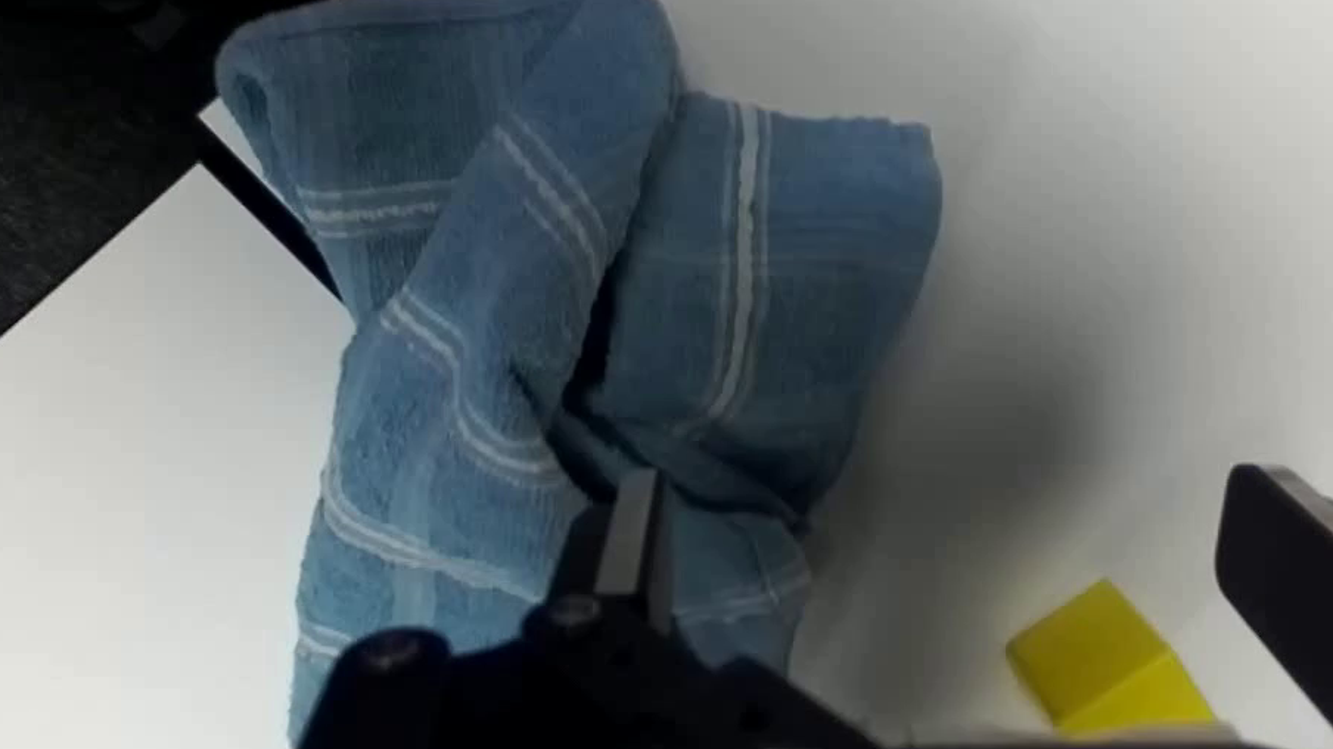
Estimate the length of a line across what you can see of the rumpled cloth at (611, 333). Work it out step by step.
Actual span ~ 16.5 cm
Opposite edges: (341, 364), (917, 299)
Span in the image = sqrt((917 - 341)**2 + (364 - 299)**2) = 580 px
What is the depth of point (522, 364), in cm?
24.3
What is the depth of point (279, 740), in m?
0.368
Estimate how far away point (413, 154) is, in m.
0.291
